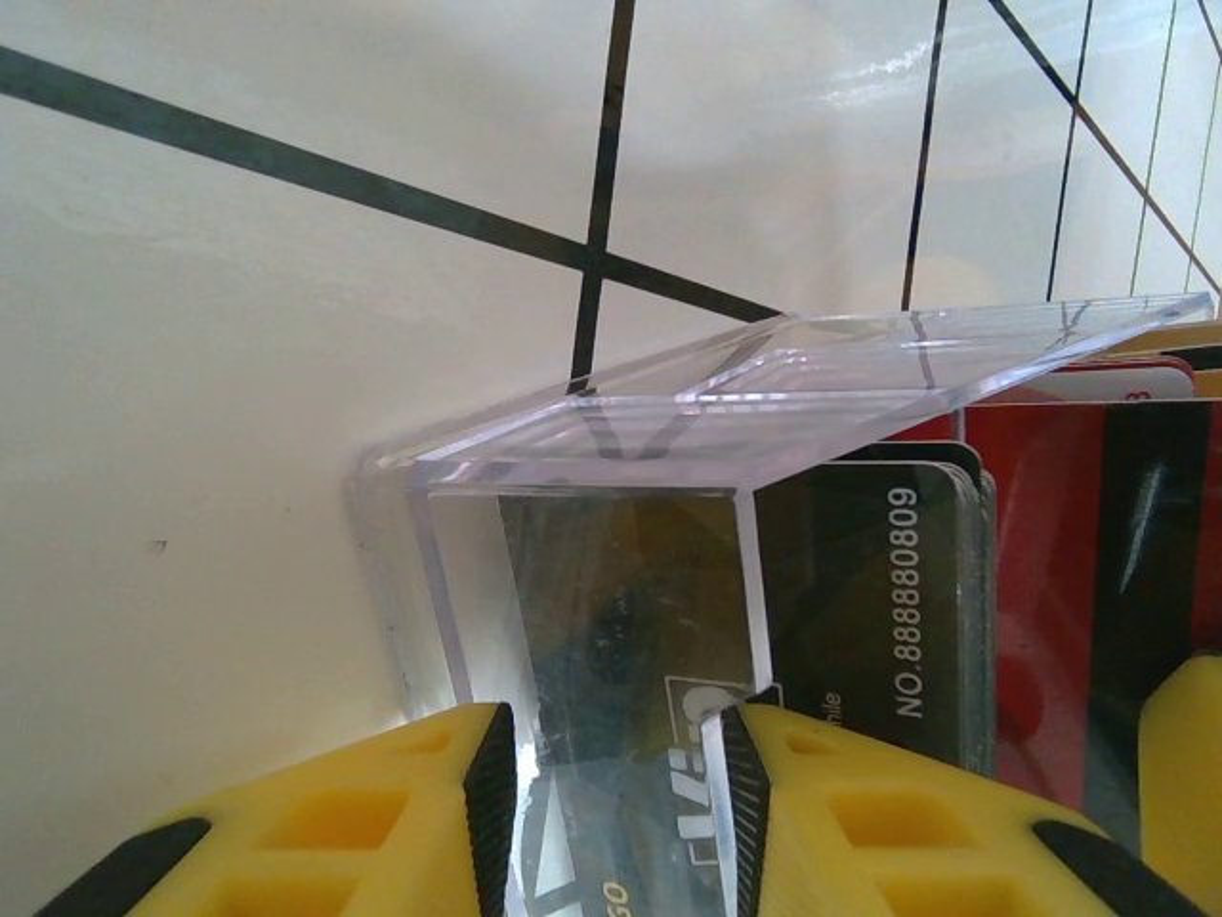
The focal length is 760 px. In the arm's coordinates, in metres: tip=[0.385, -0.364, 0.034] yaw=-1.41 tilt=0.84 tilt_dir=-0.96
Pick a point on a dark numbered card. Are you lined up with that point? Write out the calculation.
Dark numbered card: pixel (898, 593)
Where the gripper would land if lowered straight down: (500, 680)
Gap right in the image ~ 0.013 m
Gap up in the image ~ 0.022 m
Image right, in the arm's axes = (cos(yaw), sin(yaw)) = (cos(-1.41), sin(-1.41)) = (0.160, -0.987)
Image up, in the arm's axes = (-sin(yaw), cos(yaw)) = (0.987, 0.160)
Move = gap right * image right + gap up * image up = 0.013 * (0.160, -0.987) + 0.022 * (0.987, 0.160) = (0.024, -0.009) m
New position = tip + move = (0.385, -0.364) + (0.024, -0.009) = (0.409, -0.373) m
Distance to move = sqrt(0.024**2 + (-0.009)**2) = 0.026 m
Lined up (within 0.02 m)? 0.026 >= 0.02, so no
